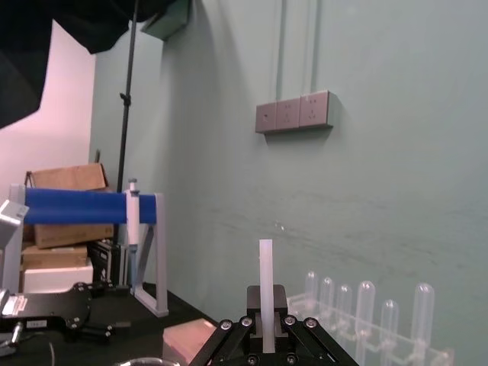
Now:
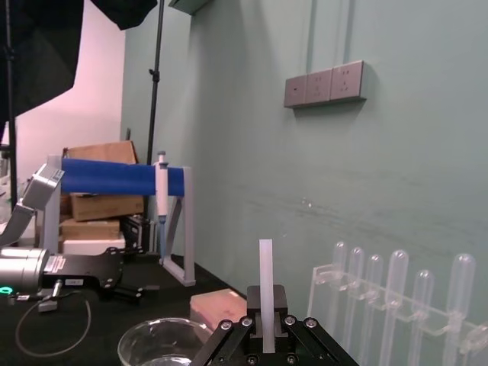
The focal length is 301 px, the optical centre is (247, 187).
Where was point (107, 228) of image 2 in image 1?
[73, 255]
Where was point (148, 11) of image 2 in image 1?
[119, 36]
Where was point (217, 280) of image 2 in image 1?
[191, 309]
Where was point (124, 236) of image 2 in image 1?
[92, 263]
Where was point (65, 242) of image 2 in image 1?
[27, 271]
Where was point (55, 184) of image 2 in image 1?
[18, 221]
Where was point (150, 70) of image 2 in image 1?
[121, 94]
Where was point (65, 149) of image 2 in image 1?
[28, 173]
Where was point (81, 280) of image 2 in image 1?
[44, 322]
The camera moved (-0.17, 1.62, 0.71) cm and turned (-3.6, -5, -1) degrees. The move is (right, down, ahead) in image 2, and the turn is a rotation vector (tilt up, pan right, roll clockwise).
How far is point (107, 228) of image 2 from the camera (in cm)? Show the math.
In image 1: (73, 255)
Lens distortion: small
Without the rotation = (73, 255) rotated by (3.6, 5, 1) degrees = (107, 230)
Parallax in y = 230 - 228 = 2 px, too small to triangulate
Depth: about 173.0 cm
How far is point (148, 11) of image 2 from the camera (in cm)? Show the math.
In image 1: (119, 36)
Lens distortion: small
Without the rotation = (119, 36) rotated by (3.6, 5, 1) degrees = (148, 15)
Parallax in y = 15 - 11 = 4 px, too small to triangulate
Depth: about 123.7 cm
